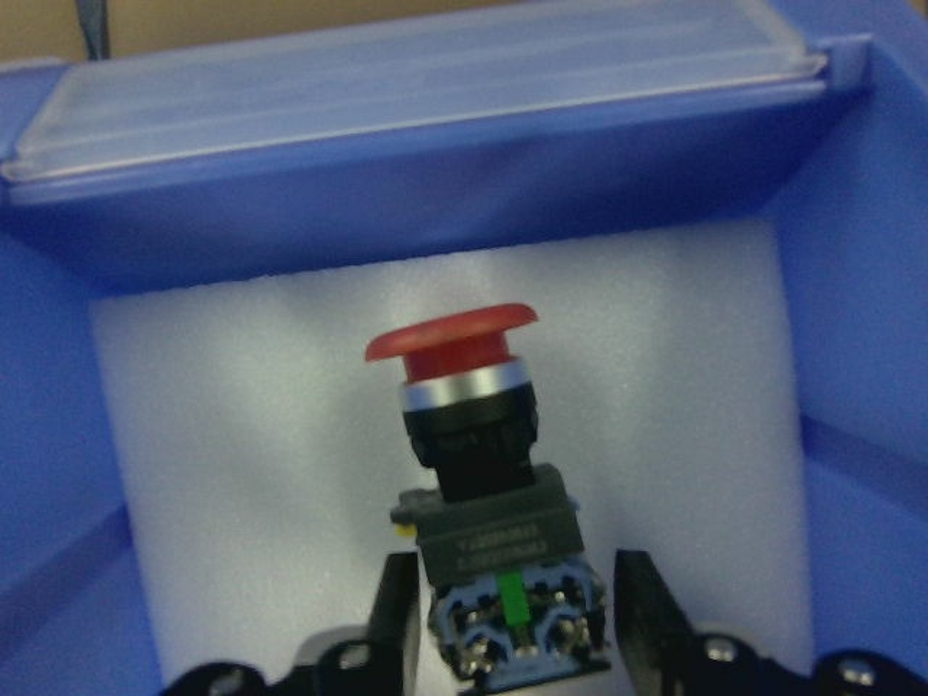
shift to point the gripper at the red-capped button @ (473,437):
Left by 1 centimetre / up by 4 centimetres
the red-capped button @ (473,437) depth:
14 centimetres
